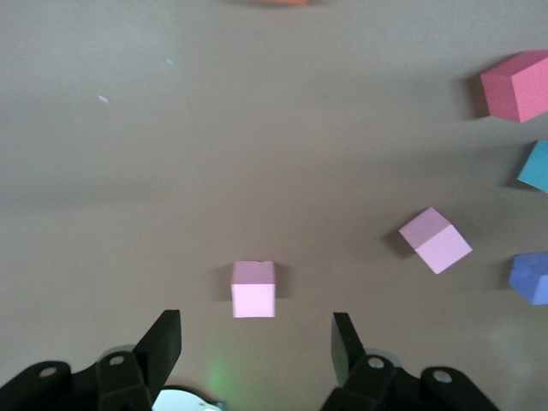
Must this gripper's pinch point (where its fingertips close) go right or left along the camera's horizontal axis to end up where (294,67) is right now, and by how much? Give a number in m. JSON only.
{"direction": "right", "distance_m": 0.032}

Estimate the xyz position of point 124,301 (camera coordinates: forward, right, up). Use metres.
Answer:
(0.553, -0.255, -0.155)

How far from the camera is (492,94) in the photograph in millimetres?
423

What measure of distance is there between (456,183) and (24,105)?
0.601 metres

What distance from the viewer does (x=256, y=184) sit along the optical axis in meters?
0.478

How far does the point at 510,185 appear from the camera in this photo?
0.496 metres

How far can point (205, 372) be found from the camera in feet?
2.071

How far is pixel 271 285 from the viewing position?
0.481 metres

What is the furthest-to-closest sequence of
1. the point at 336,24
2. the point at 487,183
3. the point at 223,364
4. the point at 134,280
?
the point at 223,364
the point at 134,280
the point at 487,183
the point at 336,24

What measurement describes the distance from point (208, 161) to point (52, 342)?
444 mm

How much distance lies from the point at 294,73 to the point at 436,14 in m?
0.182

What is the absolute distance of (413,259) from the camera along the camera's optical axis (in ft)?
1.786

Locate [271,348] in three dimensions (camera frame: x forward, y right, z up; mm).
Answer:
(612, -11, -259)

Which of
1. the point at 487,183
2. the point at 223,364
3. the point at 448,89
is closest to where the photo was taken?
the point at 448,89

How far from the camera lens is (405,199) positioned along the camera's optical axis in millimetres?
498

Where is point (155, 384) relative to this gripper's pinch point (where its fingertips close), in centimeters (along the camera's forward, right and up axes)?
(-3.8, -3.6, -0.5)

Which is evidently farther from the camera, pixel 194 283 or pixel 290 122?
pixel 194 283

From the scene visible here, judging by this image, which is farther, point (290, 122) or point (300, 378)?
point (300, 378)

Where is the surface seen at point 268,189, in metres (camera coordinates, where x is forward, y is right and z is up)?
(0.482, -0.012, 0.028)

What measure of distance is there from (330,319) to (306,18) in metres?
0.471

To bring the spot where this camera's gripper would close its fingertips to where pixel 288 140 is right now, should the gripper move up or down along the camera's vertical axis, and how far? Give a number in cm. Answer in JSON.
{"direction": "up", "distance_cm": 15.5}

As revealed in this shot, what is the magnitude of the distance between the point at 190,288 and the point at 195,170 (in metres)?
0.204

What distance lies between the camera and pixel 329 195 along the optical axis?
0.490 m

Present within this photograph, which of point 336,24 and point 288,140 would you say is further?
point 288,140

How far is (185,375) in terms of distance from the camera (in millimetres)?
632

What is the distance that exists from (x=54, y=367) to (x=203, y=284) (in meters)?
0.451

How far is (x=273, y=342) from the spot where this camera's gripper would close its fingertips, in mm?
478
